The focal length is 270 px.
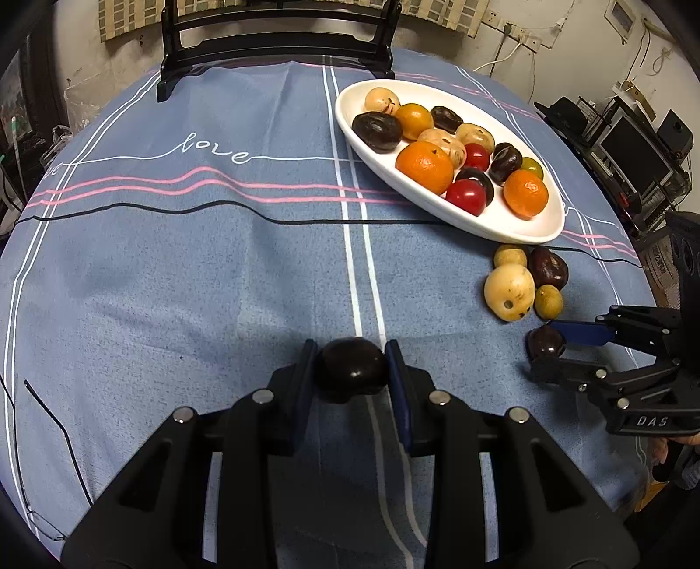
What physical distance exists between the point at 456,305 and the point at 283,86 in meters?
0.316

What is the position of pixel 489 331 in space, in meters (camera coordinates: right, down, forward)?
(0.094, 0.036, 0.162)

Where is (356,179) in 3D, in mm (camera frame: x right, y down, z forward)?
(6, -79, 206)

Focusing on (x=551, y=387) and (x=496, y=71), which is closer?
(x=551, y=387)

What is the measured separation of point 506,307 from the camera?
0.503ft

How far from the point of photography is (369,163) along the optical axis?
17.7cm

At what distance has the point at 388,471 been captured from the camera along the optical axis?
0.108 m

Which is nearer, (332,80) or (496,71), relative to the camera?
(332,80)

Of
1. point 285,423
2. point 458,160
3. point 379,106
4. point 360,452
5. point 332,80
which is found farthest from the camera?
point 332,80

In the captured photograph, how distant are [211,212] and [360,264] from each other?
4.11 inches

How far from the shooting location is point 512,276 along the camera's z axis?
0.483 ft

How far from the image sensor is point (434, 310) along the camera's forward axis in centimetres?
16.3

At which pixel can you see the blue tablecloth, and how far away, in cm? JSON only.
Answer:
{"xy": [197, 272], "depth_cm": 13.7}

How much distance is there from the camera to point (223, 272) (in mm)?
139

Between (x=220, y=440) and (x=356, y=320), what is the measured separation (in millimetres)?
101

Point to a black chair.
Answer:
(280, 39)

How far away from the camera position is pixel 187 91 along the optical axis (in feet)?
0.827

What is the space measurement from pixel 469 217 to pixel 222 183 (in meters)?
0.168

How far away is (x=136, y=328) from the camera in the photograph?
11.4cm
